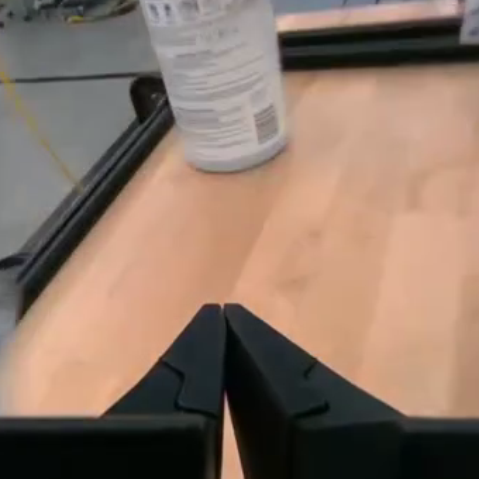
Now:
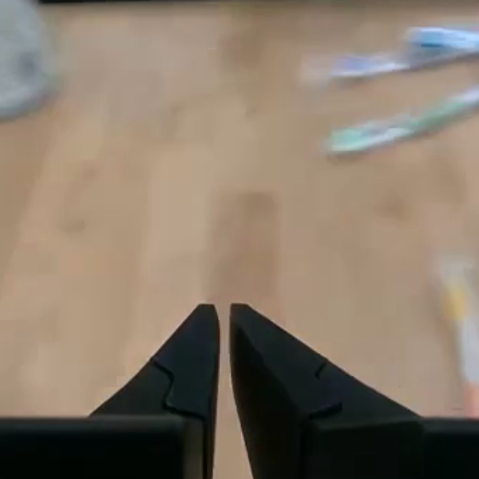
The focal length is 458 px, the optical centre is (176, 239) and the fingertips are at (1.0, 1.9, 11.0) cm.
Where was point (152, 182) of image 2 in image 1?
[388, 250]
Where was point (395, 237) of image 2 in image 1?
out of view
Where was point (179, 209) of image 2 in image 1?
[421, 283]
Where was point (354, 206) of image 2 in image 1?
out of view
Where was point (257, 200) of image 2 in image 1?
out of view
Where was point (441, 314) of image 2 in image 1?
out of view
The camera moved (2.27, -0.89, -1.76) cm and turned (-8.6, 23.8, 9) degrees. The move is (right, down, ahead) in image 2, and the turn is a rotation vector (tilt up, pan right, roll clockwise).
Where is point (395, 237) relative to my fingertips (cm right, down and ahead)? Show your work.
Match in image 1: out of view, so can't triangulate
Depth: about 31.2 cm
Right of the camera = (x - centre x) * depth / focal length = (395 - 176) * 31.2 / 458 = 14.9 cm
Down from the camera = (y - centre y) * depth / focal length = (237 - 239) * 31.2 / 458 = -0.1 cm
Offset = (right, down, depth) - fingertips = (14.9, -0.1, 31.2) - (1.0, 1.9, 11.0) = (13.9, -2.0, 20.2) cm
Between the fingers? no
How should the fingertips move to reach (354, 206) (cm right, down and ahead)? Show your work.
Match in image 1: out of view, so can't triangulate
Depth: about 33.0 cm
Right of the camera = (x - centre x) * depth / focal length = (354 - 176) * 33.0 / 458 = 12.8 cm
Down from the camera = (y - centre y) * depth / focal length = (206 - 239) * 33.0 / 458 = -2.4 cm
Offset = (right, down, depth) - fingertips = (12.8, -2.4, 33.0) - (1.0, 1.9, 11.0) = (11.8, -4.3, 22.0) cm
Between the fingers? no
